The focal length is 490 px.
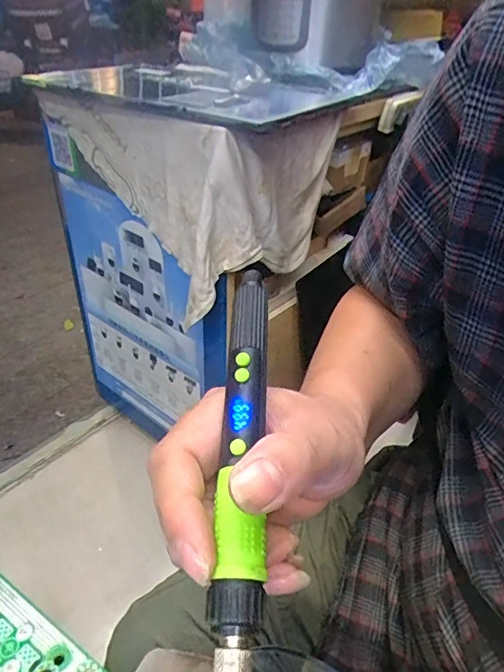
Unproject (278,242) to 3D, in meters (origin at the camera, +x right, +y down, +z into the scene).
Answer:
(0.049, -0.172, 0.893)

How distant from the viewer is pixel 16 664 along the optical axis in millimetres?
194

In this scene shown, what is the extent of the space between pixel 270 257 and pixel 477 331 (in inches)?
24.24

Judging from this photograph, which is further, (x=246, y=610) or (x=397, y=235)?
(x=397, y=235)

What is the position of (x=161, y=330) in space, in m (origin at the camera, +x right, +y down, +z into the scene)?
(-0.201, -0.013, 1.080)

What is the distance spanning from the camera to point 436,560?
0.362 meters

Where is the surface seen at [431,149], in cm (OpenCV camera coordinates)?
(10.8, -11.3, 29.4)

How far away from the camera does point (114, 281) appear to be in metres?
1.141

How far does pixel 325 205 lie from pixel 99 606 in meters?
1.011

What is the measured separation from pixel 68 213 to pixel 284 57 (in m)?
0.618

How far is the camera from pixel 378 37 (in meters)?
1.104

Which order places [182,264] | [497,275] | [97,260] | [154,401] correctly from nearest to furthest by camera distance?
[497,275] < [182,264] < [97,260] < [154,401]

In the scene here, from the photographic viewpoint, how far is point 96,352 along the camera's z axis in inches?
55.70

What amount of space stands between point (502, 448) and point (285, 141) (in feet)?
2.169

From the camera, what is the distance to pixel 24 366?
6.567 feet

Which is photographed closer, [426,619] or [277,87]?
[426,619]

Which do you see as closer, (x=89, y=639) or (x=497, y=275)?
(x=497, y=275)

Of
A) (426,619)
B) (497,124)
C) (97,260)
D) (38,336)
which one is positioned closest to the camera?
(497,124)

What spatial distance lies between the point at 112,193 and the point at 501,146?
88.1 cm

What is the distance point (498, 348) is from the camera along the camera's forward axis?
0.977 feet

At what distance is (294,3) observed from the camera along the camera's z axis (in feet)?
3.158

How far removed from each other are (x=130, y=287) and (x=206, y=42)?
620 mm

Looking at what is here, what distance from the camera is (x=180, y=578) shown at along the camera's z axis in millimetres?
498
